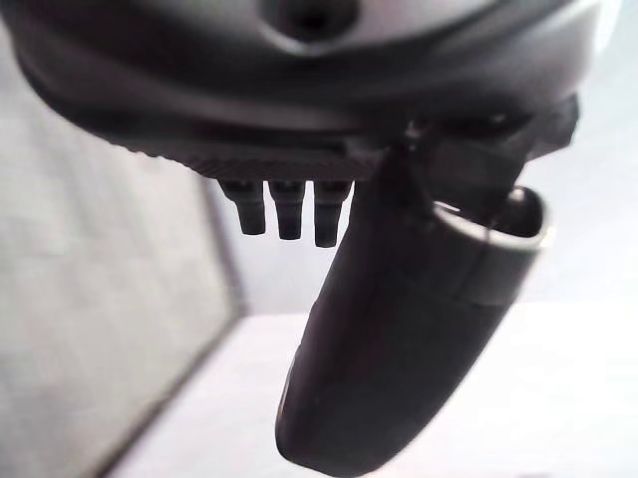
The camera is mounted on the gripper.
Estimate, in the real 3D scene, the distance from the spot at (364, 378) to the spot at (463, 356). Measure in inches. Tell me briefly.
Around 0.9 inches, point to point.

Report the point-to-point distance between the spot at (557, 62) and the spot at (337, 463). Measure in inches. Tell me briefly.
About 4.2 inches apart.

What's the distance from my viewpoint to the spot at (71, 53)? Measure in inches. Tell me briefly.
2.4 inches or so.

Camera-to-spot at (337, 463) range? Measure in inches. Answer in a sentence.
That's 3.5 inches.

